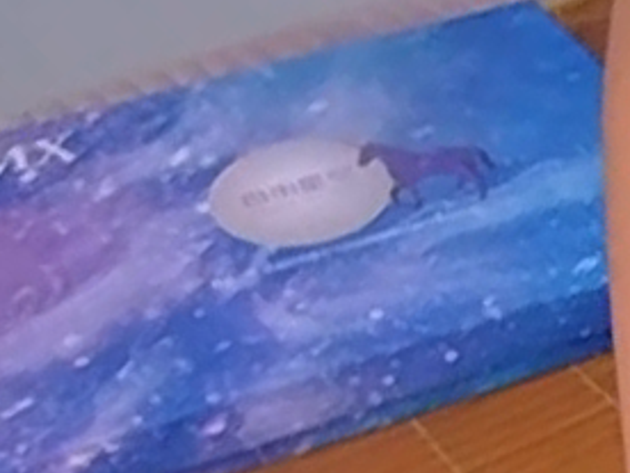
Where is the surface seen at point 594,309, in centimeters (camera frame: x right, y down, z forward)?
(9.2, 2.4, 44.3)

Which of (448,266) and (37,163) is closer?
(448,266)

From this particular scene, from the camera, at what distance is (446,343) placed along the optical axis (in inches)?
16.96

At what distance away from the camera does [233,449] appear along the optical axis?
1.403 ft

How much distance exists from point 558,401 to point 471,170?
0.316 ft

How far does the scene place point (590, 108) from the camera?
522mm

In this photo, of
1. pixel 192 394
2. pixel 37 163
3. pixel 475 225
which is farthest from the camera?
pixel 37 163

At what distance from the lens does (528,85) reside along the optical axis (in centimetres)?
54.3

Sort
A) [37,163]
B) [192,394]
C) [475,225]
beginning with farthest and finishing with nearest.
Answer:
[37,163] → [475,225] → [192,394]

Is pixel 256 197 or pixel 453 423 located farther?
pixel 256 197

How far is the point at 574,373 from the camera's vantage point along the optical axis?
0.455 m

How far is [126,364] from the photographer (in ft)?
1.437

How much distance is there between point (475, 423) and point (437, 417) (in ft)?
0.043

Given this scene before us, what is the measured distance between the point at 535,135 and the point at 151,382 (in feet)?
0.588

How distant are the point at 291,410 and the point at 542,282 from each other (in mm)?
92

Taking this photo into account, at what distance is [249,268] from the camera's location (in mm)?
469

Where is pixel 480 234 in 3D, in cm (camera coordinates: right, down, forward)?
(5.7, -0.1, 47.0)

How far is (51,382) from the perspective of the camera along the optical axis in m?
0.435

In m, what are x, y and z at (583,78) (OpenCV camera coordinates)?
(0.108, -0.064, 0.541)

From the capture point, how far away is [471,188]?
488 mm

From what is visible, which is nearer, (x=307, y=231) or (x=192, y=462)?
(x=192, y=462)

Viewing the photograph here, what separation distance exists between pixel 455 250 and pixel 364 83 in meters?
0.117

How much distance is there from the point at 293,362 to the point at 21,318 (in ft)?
0.320
